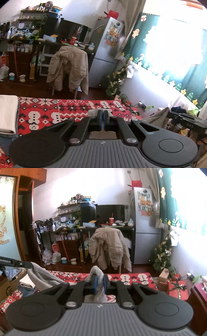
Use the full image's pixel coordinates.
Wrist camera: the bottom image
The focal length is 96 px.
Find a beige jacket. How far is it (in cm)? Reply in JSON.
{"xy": [110, 248], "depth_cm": 119.7}
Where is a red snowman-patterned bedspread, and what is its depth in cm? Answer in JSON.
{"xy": [129, 278], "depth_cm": 63.1}
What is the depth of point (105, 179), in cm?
172.7
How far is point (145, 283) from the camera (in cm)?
55.1
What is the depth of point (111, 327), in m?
0.04
